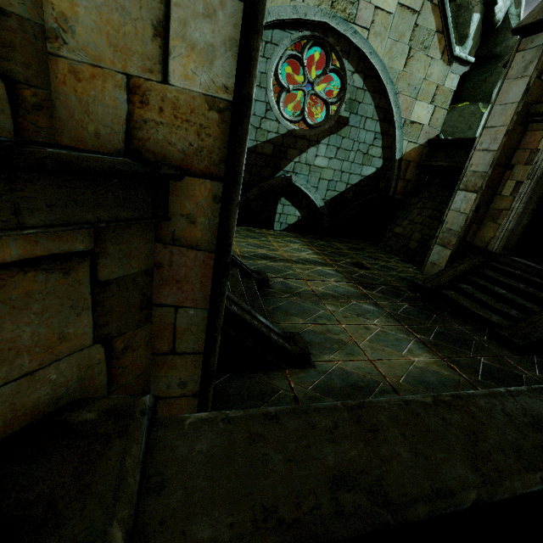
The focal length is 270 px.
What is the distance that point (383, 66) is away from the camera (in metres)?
9.44

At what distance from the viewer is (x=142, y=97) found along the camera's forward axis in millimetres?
1355

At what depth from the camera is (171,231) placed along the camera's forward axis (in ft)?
5.42

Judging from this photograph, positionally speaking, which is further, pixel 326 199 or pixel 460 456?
pixel 326 199

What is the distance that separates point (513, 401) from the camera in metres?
2.32

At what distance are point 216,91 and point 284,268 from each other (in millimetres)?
5717

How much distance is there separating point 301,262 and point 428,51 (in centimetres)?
910

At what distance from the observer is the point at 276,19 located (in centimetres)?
815

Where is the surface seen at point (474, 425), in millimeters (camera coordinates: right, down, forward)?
(1490, 1129, 1990)

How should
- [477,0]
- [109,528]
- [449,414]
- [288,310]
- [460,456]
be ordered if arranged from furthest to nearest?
[477,0], [288,310], [449,414], [460,456], [109,528]

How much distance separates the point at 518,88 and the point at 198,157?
9107mm

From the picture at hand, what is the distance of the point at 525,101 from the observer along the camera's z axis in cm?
655

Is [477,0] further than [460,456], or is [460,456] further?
[477,0]

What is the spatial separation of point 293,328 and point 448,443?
2.81m

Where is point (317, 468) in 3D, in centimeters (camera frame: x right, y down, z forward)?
(25, 108, 149)

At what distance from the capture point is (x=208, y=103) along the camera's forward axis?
1.43m

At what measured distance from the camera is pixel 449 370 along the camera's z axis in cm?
423

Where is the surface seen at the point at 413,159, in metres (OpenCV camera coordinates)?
(5.84, -4.59, 11.16)

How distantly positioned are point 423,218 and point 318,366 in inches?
357

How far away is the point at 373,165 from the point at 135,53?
1120cm

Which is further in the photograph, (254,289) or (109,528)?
(254,289)

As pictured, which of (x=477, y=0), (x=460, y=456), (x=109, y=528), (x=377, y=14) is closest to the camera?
(x=109, y=528)

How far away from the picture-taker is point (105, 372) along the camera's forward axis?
1668 millimetres
